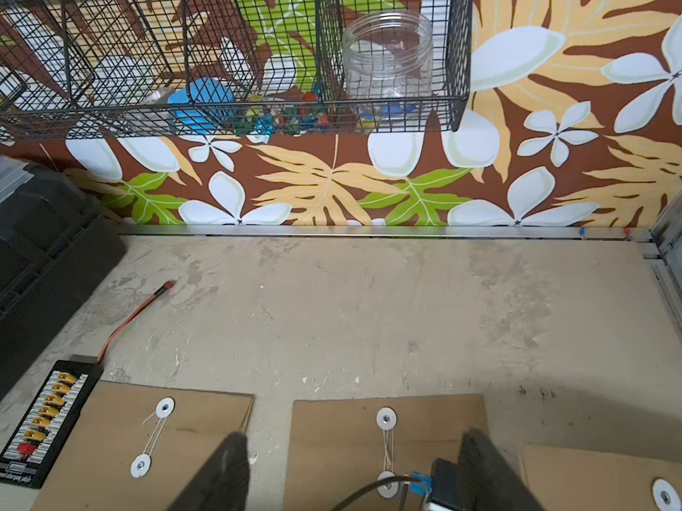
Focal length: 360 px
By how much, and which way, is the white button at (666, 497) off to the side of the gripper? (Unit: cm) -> About 24.7 cm to the right, I think.
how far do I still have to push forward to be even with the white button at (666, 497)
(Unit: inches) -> Around 4.4 in forward.
